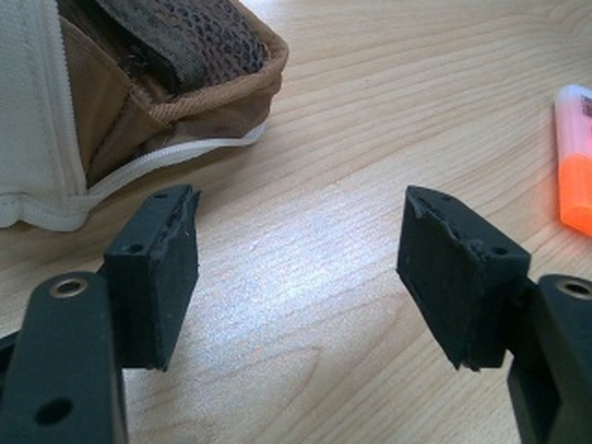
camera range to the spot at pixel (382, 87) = 225 mm
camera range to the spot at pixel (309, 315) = 133 mm
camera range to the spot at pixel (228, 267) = 137 mm
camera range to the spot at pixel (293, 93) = 203 mm
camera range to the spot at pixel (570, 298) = 69 mm
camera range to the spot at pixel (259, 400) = 114 mm
